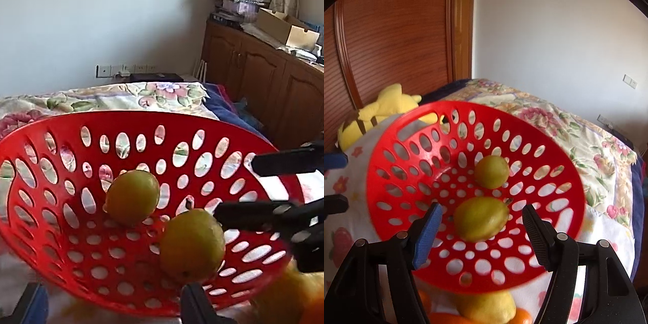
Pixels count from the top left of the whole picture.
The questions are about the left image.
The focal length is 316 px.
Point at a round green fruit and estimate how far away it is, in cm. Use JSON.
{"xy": [132, 197], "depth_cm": 29.2}
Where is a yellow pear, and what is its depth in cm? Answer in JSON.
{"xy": [287, 299], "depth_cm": 21.1}
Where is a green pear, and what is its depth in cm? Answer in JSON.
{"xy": [192, 246], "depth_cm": 24.1}
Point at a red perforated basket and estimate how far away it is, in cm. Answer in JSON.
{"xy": [36, 197], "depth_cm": 26.7}
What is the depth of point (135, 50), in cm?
188.3
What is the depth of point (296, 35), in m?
1.271
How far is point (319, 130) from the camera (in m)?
1.262
